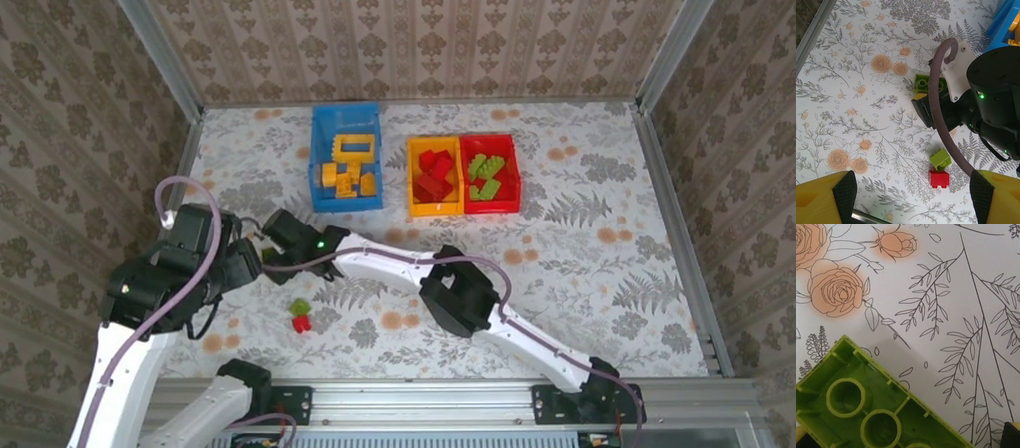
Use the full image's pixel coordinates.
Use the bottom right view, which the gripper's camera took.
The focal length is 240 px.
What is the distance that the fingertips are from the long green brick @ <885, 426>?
0.5 in
